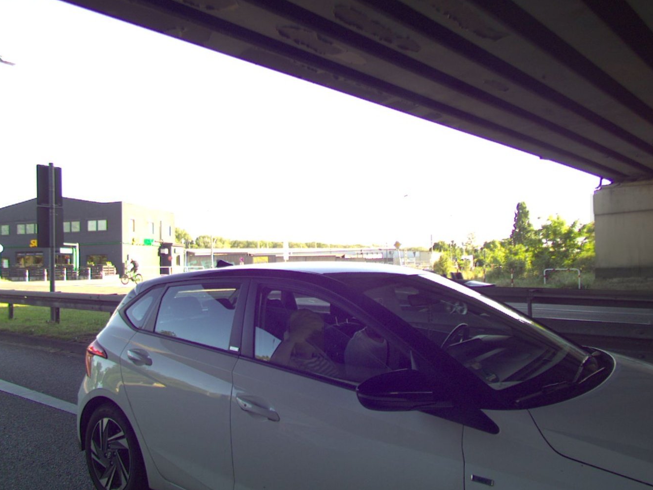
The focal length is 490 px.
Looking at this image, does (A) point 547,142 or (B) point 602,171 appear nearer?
(A) point 547,142

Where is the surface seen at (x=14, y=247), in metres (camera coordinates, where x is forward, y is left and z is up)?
(48.45, 32.73, -0.23)

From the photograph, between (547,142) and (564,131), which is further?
(547,142)

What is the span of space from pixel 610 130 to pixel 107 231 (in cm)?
4316

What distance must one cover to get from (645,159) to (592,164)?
1.65 m

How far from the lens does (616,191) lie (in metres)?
22.5

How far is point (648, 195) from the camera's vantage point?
21.8 metres

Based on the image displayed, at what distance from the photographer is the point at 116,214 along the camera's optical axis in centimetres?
4628

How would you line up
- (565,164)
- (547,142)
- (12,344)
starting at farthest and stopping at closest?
(565,164) → (547,142) → (12,344)

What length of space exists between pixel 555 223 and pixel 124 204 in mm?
42683

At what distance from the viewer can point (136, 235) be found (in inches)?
1914

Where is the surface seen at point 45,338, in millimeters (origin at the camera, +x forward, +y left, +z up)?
(8203, 4975, -1614)

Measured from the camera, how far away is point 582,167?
20.1 metres

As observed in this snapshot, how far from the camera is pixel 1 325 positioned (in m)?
9.98

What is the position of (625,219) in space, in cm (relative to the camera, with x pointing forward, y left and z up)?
(2224, -1258, 104)

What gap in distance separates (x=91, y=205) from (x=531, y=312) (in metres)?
50.7

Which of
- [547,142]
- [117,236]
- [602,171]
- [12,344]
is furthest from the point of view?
[117,236]

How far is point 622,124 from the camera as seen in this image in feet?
55.6

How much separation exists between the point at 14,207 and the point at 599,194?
51638mm

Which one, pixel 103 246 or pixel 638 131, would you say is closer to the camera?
pixel 638 131

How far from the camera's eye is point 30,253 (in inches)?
1892

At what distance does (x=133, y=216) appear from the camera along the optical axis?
4809cm

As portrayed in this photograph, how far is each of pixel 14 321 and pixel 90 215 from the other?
39840mm
